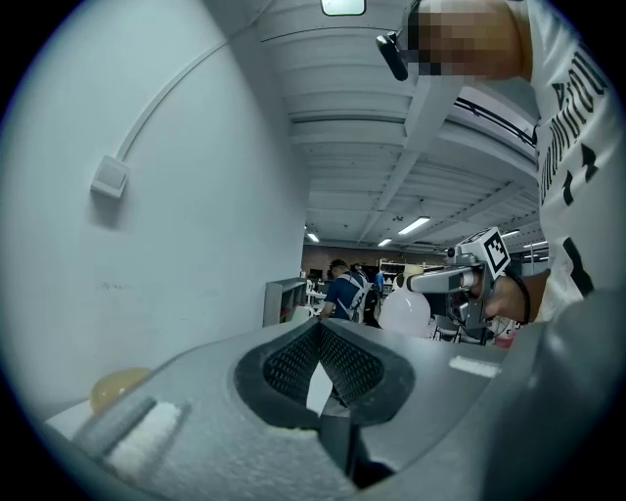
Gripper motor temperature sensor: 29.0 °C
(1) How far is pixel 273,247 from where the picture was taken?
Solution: roughly 1.24 metres
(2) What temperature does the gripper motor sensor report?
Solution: The gripper motor sensor reports a temperature of 29.0 °C.
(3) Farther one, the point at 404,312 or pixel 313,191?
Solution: pixel 313,191
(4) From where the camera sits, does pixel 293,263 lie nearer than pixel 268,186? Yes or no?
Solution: no
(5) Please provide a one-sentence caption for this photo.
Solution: A fisheye view from a gripper shows its dark textured fingers in an indoor workspace, with a person in a white shirt standing close by on the right.
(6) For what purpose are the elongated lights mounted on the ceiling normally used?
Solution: They are normally used to illuminate the room.
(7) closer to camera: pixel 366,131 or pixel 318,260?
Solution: pixel 366,131
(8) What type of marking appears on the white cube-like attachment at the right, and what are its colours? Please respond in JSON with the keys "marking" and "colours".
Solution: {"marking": "square fiducial marker", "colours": ["black", "white"]}
